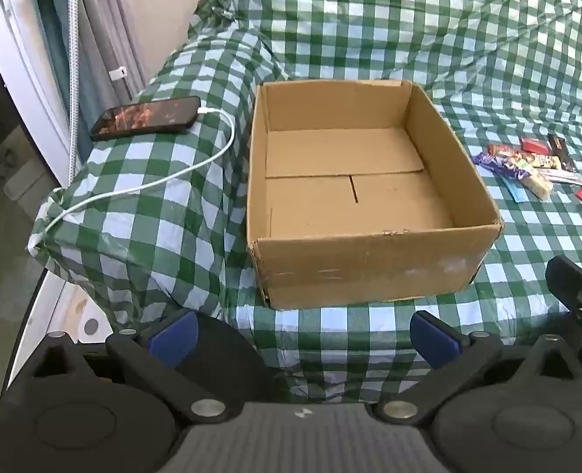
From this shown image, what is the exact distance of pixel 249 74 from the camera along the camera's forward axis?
23.90 inches

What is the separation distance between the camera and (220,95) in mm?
502

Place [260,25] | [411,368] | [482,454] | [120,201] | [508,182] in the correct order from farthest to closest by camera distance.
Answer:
1. [260,25]
2. [508,182]
3. [411,368]
4. [120,201]
5. [482,454]

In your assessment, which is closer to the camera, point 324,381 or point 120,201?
point 120,201

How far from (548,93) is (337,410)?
40.09 inches

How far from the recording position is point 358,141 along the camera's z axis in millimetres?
565

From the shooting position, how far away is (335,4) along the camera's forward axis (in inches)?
24.50

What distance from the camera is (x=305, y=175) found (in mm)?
522

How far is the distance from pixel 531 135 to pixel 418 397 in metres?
0.822

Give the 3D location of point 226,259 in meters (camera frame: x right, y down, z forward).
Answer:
(-0.091, 0.032, 0.456)

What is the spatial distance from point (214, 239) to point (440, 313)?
0.313 meters

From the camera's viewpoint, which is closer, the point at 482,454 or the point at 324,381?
the point at 482,454

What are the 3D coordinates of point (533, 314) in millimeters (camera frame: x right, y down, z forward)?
(341, 113, 359)

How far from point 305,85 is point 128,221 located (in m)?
0.373

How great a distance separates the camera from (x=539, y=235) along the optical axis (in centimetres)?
44.2

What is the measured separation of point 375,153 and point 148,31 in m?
0.883

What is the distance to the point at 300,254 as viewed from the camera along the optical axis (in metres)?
0.318

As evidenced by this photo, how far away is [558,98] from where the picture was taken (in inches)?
24.85

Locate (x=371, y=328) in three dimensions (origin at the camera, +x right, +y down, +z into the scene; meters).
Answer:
(0.101, 0.116, 0.391)

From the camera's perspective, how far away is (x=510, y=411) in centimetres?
4.9

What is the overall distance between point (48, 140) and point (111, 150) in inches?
31.87

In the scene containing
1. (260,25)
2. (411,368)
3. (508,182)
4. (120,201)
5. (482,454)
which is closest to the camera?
(482,454)
